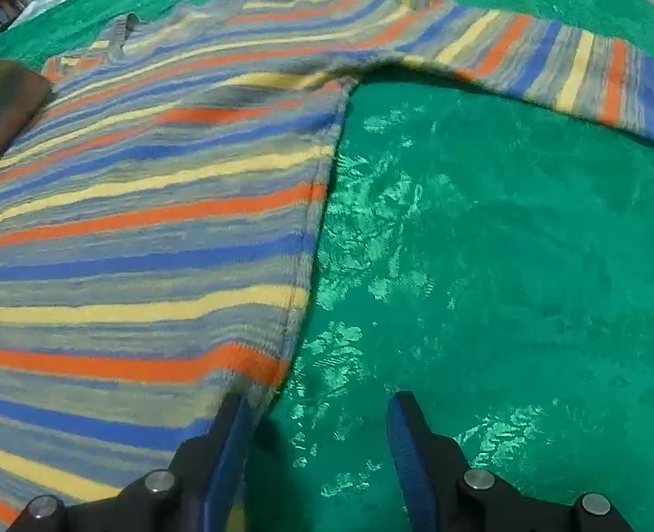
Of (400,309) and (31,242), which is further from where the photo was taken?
(31,242)

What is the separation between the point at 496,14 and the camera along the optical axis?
266 millimetres

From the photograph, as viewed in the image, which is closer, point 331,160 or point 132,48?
point 331,160

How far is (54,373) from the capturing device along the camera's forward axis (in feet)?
0.495

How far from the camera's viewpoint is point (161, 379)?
141 millimetres

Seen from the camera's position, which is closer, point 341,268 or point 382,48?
point 341,268

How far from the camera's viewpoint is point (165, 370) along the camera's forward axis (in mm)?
143

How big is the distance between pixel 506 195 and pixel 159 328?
0.522ft

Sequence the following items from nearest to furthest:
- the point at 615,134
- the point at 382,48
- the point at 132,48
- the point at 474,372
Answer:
the point at 474,372, the point at 615,134, the point at 382,48, the point at 132,48

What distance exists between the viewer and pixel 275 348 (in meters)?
0.140

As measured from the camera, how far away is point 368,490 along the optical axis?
11.2 cm

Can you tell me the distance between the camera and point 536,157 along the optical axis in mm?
177

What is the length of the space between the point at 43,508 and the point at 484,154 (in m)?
0.212

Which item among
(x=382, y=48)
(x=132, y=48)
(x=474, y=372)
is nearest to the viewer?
(x=474, y=372)

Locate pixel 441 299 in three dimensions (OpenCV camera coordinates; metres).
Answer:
(0.042, 0.012, 0.144)

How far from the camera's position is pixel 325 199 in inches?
7.07

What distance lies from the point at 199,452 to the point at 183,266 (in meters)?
0.104

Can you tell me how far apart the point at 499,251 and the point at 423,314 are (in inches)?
1.65

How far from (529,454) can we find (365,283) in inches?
3.38

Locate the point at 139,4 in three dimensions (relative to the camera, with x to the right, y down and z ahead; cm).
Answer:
(-27.6, -40.2, 47.4)

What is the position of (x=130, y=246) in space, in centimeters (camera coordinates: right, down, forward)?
(-9.7, -1.1, 18.6)

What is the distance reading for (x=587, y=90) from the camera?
19.8 centimetres

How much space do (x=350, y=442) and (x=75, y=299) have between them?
5.84 inches
